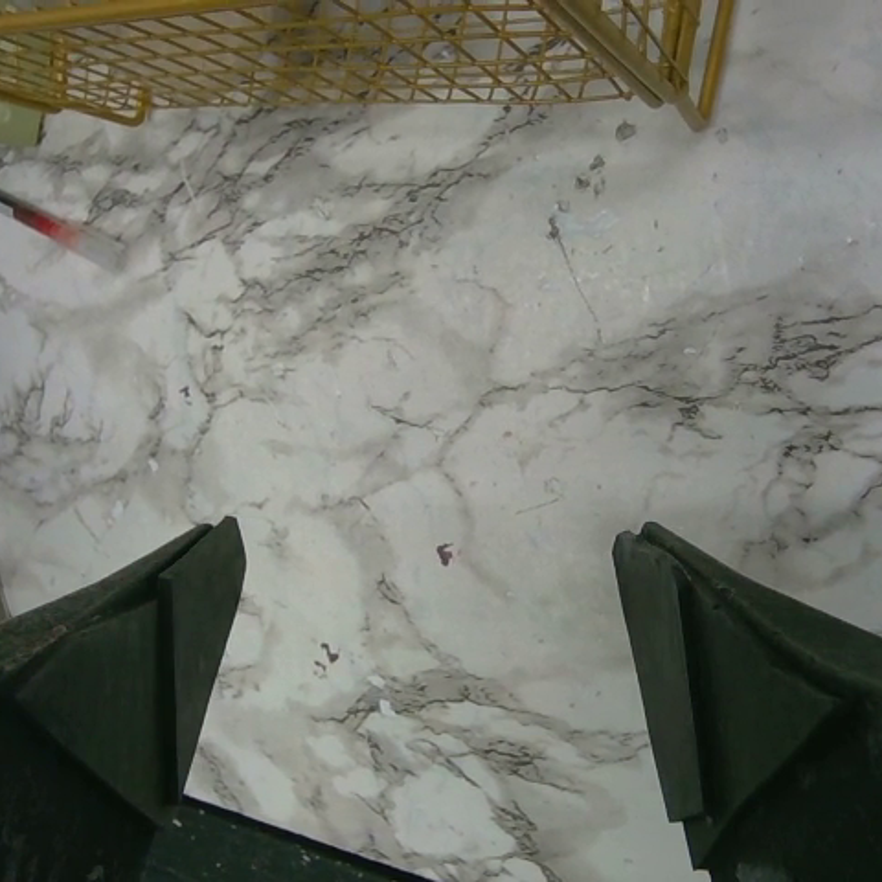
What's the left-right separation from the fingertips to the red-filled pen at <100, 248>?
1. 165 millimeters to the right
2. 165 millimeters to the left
2.

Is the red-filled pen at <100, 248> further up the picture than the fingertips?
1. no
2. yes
2.

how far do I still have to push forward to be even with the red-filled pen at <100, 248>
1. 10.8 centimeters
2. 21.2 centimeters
2.

